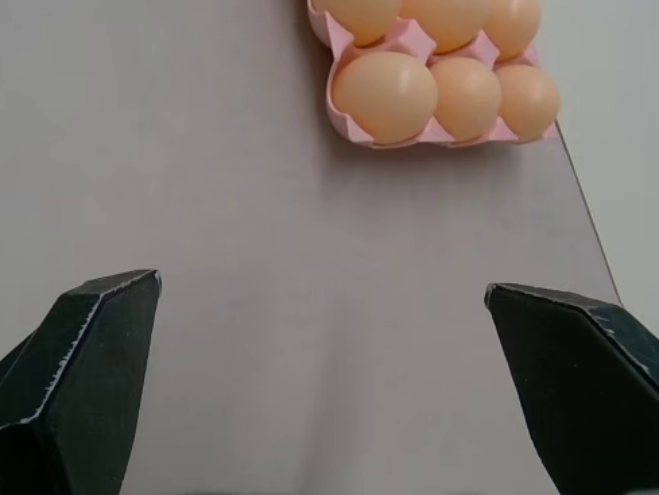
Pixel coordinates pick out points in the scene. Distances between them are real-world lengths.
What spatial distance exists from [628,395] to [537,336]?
21mm

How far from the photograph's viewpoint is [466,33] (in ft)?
0.859

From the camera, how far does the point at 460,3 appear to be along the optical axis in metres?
0.256

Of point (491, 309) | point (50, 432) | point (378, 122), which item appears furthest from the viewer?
point (378, 122)

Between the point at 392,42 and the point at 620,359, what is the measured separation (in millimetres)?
210

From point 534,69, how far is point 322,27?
0.114 m

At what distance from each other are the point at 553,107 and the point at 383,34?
94 mm

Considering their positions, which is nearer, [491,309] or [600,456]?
[600,456]

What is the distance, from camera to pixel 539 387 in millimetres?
87

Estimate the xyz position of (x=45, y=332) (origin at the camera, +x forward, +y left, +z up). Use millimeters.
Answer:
(65, 36, -11)

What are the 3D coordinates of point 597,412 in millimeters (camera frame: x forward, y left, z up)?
(72, -36, -22)

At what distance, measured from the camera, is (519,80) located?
27.3 cm

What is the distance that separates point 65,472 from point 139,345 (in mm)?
33

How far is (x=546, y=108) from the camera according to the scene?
27.1 centimetres

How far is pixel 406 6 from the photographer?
26.0 centimetres

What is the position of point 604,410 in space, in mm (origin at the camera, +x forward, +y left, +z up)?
(71, -36, -21)

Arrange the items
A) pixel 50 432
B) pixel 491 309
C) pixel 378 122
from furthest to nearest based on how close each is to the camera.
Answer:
pixel 378 122 > pixel 491 309 > pixel 50 432

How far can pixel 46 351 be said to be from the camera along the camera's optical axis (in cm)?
6.2

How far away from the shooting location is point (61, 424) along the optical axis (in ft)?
0.187

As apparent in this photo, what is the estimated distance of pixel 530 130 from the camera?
27.3 centimetres

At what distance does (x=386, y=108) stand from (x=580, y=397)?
169 millimetres

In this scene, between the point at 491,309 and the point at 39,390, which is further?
the point at 491,309

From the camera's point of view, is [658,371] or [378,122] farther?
[378,122]
